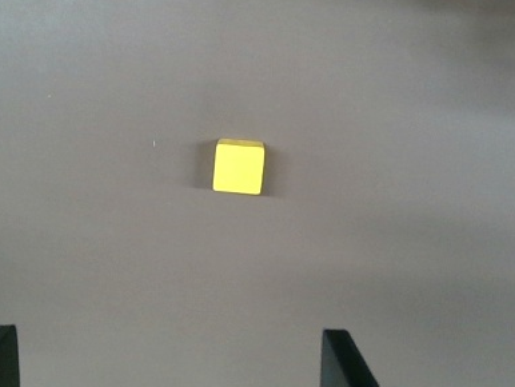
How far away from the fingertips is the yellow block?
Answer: It's 376 mm.
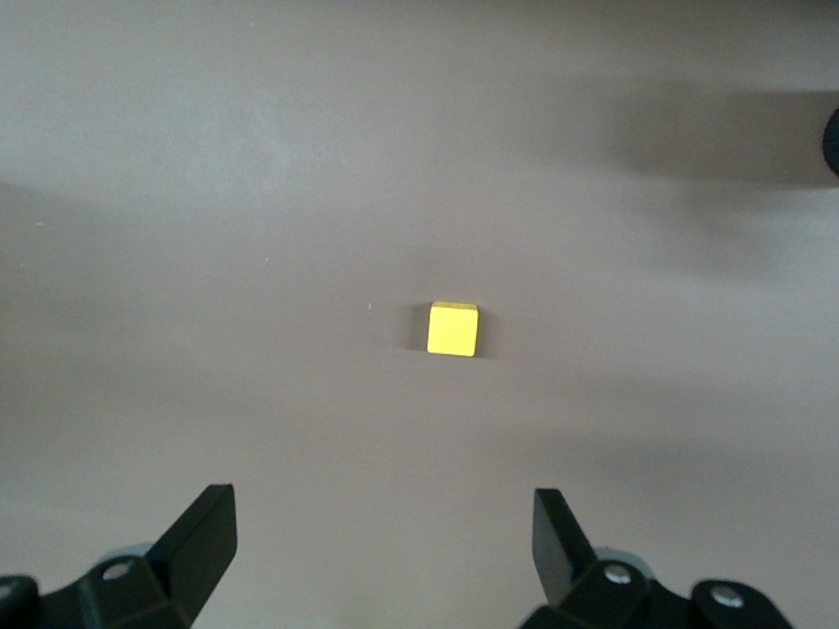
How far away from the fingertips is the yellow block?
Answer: It's 376 mm.
